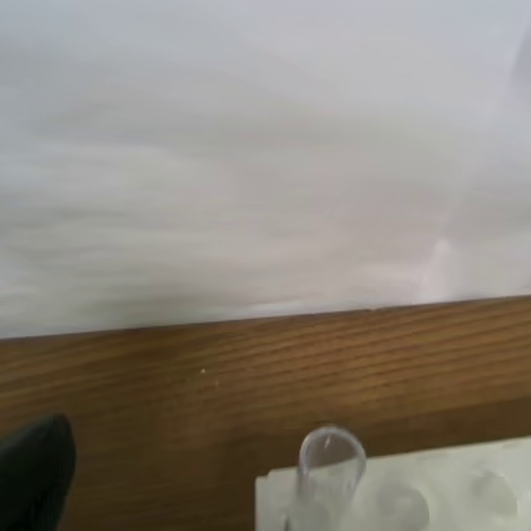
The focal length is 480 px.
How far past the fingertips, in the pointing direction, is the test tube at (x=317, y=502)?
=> 3.1 cm.
